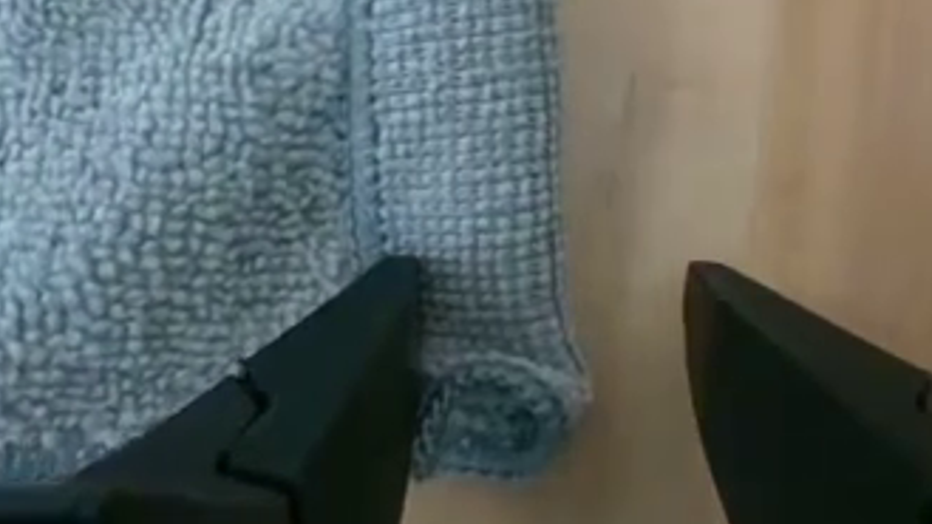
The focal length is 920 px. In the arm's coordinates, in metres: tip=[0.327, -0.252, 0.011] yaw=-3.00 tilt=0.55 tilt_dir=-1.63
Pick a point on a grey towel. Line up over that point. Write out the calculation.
Grey towel: at (55, 49)
Going straight down, the gripper lands at: (554, 299)
Offset right in the image ≈ -0.061 m
Offset up in the image ≈ 0.031 m
Image right, in the arm's axes = (cos(yaw), sin(yaw)) = (cos(-3.00), sin(-3.00)) = (-0.990, -0.141)
Image up, in the arm's axes = (-sin(yaw), cos(yaw)) = (0.141, -0.990)
Move = offset right · image right + offset up · image up = -0.061 · (-0.990, -0.141) + 0.031 · (0.141, -0.990) = (0.065, -0.022) m
Goal = tip + move = (0.327, -0.252) + (0.065, -0.022) = (0.392, -0.274) m
Length of the move = √(0.065² + (-0.022)²) = 0.069 m
Lined up already (within 0.02 m)? 0.069 ≥ 0.02, so no
